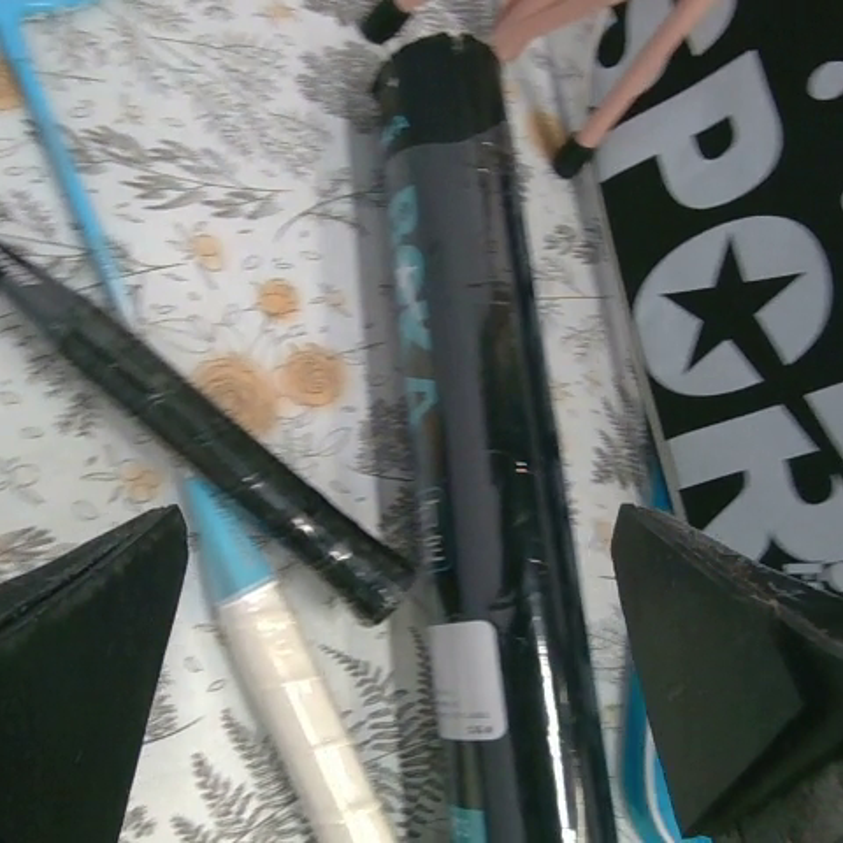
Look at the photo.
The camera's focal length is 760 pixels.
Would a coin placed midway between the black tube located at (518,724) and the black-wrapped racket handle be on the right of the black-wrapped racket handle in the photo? yes
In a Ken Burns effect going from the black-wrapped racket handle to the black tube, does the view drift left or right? right
